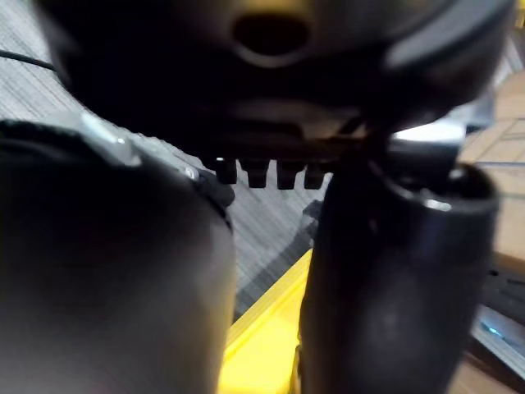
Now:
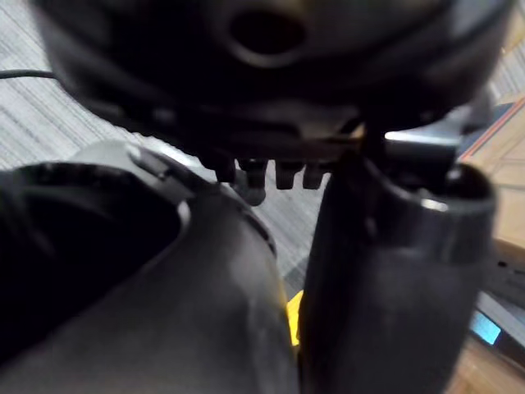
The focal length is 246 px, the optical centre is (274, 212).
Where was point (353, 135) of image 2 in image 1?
on the gripper
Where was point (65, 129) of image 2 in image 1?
hidden
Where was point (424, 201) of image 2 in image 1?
on the gripper
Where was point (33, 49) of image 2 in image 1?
out of view
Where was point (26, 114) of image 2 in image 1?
out of view
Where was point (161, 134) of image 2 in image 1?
on the gripper
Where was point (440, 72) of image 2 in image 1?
on the gripper
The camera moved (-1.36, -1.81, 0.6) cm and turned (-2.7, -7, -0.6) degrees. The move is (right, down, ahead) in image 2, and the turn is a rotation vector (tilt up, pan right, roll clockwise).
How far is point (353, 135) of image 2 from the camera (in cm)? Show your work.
Match in image 1: it moves with the camera, so can't triangulate
Estimated depth ≈ 5.6 cm
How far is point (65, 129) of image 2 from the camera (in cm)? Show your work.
Match in image 1: hidden, so can't triangulate
Estimated depth ≈ 63.1 cm
